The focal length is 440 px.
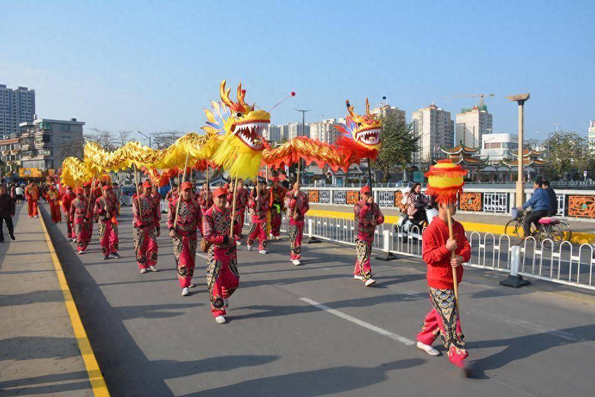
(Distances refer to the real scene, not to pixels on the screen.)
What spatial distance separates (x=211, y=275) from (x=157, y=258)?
5082mm

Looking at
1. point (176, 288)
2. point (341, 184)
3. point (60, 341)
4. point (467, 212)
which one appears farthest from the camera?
point (341, 184)

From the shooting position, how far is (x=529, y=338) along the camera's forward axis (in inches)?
192

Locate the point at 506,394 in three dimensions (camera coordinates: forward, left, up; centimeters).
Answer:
(365, -174, -163)

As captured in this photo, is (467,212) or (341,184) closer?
(467,212)

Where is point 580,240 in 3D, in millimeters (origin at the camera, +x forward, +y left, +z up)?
(11156, -7201, -1075)

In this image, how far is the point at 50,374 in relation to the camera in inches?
156

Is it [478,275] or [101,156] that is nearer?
[478,275]

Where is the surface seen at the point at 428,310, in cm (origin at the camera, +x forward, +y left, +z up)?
(593, -177, -152)

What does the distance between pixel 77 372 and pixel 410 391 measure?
2957mm

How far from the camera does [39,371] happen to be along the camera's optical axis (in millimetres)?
4031

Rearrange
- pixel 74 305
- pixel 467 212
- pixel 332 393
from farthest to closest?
1. pixel 467 212
2. pixel 74 305
3. pixel 332 393

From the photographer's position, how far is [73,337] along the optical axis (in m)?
4.81

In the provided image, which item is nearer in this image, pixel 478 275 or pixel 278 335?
pixel 278 335

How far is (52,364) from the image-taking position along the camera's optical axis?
13.6 ft

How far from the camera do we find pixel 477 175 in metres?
56.1

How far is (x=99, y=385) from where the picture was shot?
3.67 metres

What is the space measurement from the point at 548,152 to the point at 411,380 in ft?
186

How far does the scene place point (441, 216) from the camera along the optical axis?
4105mm

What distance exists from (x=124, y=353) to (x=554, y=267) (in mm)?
7631

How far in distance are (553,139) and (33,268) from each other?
57.8 metres

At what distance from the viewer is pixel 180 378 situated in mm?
4035

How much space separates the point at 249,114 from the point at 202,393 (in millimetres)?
3314
